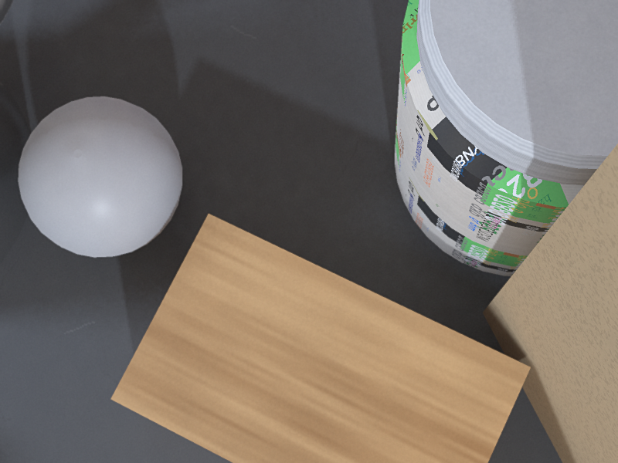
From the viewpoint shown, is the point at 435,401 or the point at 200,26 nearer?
the point at 435,401

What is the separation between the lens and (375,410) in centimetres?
24.0

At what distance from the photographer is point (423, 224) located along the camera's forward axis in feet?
0.886

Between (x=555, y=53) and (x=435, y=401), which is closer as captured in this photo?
(x=555, y=53)

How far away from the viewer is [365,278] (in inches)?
11.09

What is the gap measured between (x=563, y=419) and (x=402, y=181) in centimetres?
7.6

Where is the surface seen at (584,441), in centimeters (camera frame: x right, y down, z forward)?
(6.5, 4.9, 22.6)

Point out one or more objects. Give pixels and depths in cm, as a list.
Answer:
- block [310, 366]: 24.4 cm

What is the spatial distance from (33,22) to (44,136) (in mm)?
70

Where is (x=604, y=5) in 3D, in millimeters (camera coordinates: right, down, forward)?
(56, -43, 182)

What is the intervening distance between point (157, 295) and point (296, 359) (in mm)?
60

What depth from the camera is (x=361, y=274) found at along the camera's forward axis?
28.2cm

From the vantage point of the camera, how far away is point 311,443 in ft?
0.787

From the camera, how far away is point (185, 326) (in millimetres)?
248

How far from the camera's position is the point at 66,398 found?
0.919 ft

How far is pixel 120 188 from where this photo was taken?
250 millimetres

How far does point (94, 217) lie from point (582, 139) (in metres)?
0.130

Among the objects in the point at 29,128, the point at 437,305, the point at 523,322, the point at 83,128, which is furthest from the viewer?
the point at 29,128
